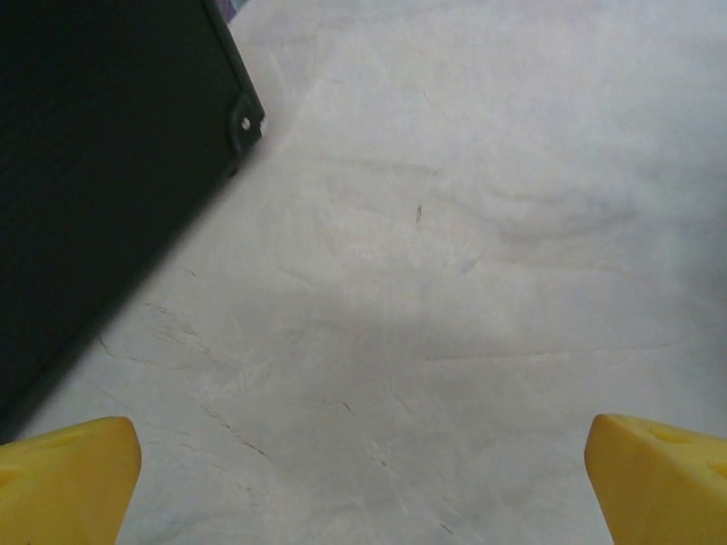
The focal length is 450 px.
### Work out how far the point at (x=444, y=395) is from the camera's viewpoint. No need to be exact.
about 19 centimeters

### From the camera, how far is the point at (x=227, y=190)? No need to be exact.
about 28 centimeters

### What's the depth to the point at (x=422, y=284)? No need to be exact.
about 22 centimeters

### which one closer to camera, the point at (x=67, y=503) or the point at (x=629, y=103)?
the point at (x=67, y=503)

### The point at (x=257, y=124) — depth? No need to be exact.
about 27 centimeters

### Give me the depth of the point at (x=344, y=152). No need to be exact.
about 27 centimeters

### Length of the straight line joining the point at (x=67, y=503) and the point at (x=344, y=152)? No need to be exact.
about 24 centimeters

